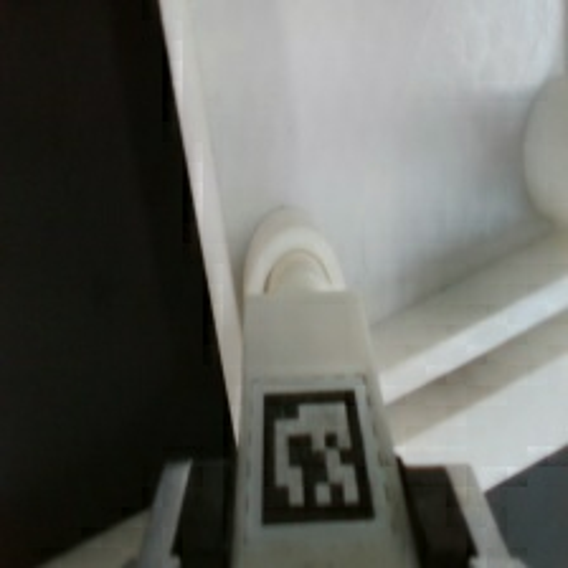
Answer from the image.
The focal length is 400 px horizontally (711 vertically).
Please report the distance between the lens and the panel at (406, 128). 0.150 m or so.
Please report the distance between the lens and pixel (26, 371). 0.144 m or so.
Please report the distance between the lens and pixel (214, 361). 0.153 m or so.
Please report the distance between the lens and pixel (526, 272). 0.152 m or so.
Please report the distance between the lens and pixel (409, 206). 0.154 m or so.
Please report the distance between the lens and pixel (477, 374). 0.143 m or so.
